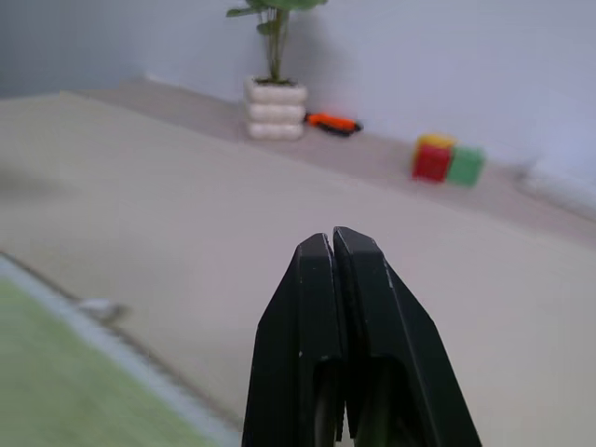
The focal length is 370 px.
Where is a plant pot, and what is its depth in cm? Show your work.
Pixel: (276, 111)
Opposite edges: (245, 108), (304, 108)
Span in the image = 304 − 245 = 59 px
Actual span ≈ 8.8 cm
Distance = focal length × actual span / span in the image = 370 × 8.8 / 59 = 55.2 cm
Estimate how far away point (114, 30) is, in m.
0.779
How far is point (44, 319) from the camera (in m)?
0.223
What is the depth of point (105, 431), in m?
0.168
